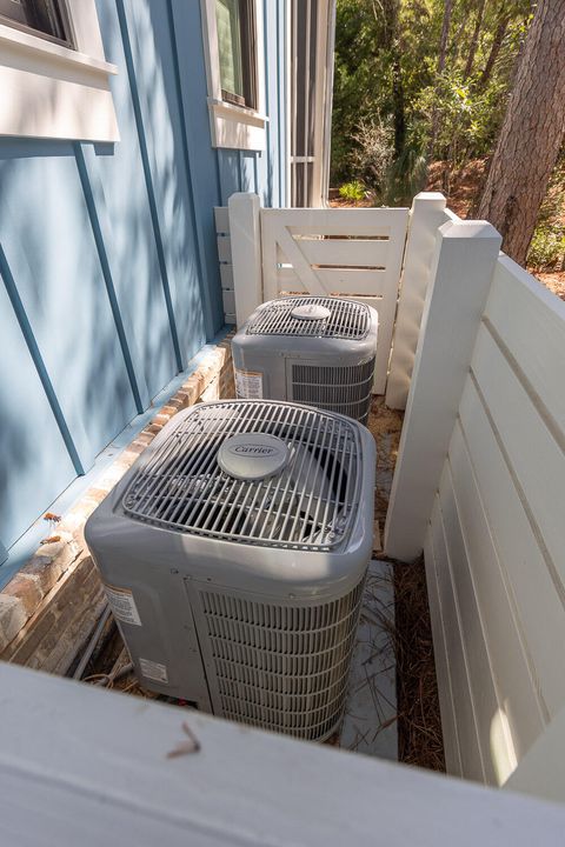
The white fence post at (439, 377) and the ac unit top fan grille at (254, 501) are 0.98 m apart.
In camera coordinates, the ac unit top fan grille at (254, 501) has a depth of 1.31 m.
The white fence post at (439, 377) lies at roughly 1.93 m from the camera.
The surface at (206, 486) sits 1.36 m from the camera.
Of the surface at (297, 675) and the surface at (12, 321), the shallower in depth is the surface at (297, 675).
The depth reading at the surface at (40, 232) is 1.76 m.
